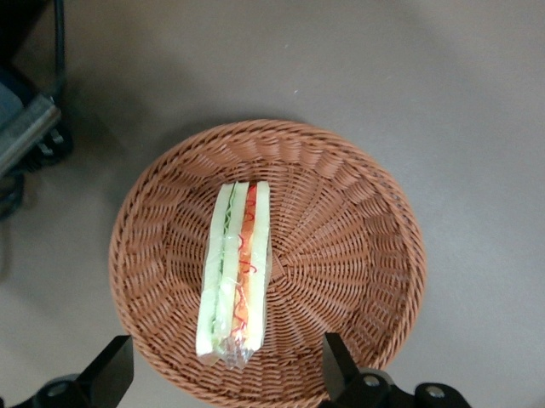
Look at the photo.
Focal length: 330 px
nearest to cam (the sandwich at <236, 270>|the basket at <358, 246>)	the sandwich
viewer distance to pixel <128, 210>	0.293 m
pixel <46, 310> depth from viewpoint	0.376 m
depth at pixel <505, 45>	0.309 m
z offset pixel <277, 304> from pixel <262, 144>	0.060 m
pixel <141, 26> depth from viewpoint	0.312 m
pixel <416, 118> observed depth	0.324 m
